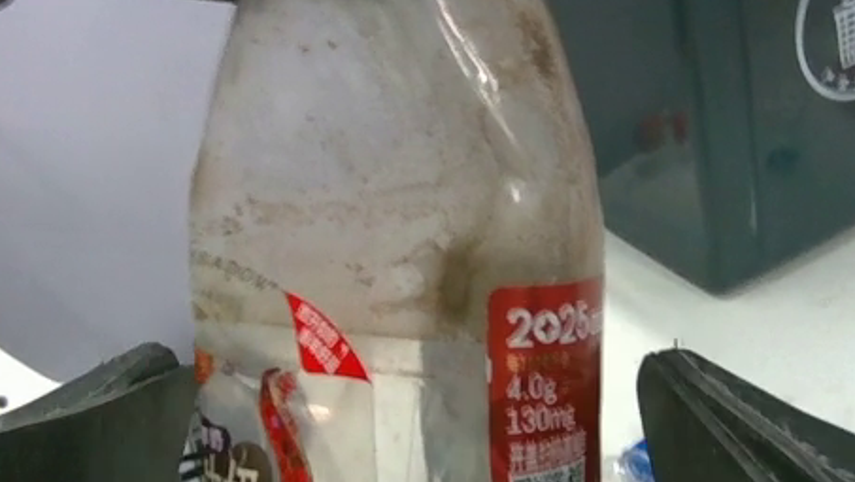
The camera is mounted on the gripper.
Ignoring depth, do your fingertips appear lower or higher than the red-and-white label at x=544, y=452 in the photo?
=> higher
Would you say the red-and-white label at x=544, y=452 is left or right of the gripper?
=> right
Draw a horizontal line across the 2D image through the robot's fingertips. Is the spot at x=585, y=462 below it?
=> yes
